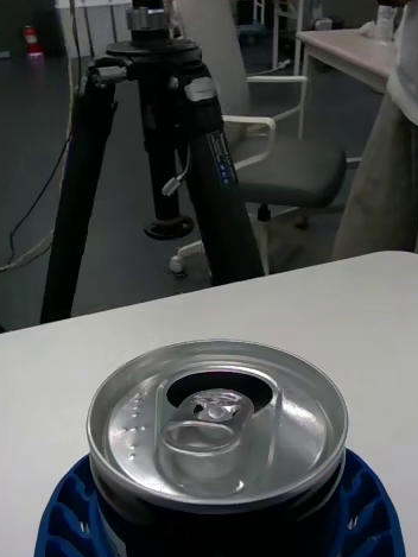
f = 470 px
Pixel (56, 35) has a depth from the camera of 5.77 m.
The distance from the camera to pixel (234, 288) is 0.35 m.
The distance between the lens and pixel (384, 354) is 0.29 m.
Straight-line distance, pixel (94, 242) to pixel (68, 331): 1.87 m.
